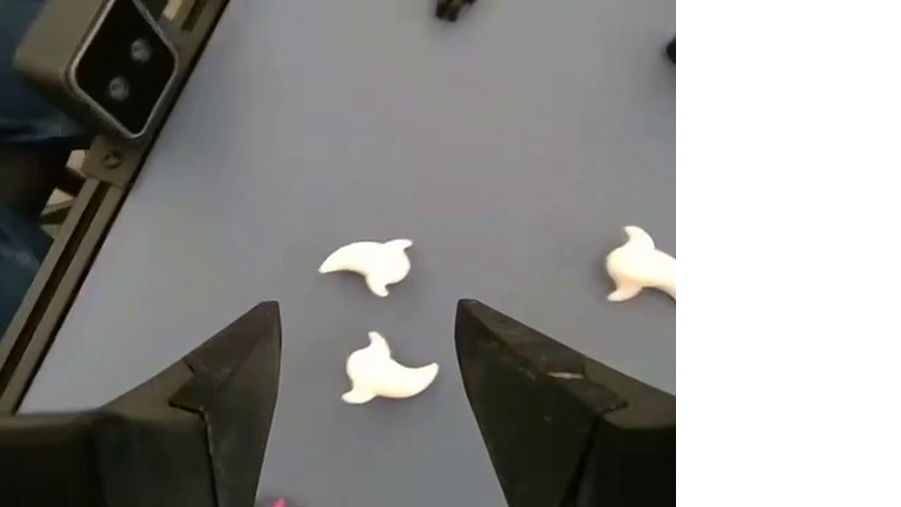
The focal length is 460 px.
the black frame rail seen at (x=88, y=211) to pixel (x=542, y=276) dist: 18.8 centimeters
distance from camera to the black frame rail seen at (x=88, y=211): 19.7 centimeters
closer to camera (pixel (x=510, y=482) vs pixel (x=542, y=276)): Pixel (x=510, y=482)
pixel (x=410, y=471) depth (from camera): 16.2 centimeters
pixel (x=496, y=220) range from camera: 17.9 centimeters
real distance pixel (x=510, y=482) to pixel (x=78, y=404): 16.6 centimeters
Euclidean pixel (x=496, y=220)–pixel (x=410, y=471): 9.7 centimeters
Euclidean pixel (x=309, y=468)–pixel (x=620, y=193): 15.5 centimeters
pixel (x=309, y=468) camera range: 16.5 centimeters
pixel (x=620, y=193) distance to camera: 17.6 centimeters
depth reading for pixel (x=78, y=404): 18.0 centimeters
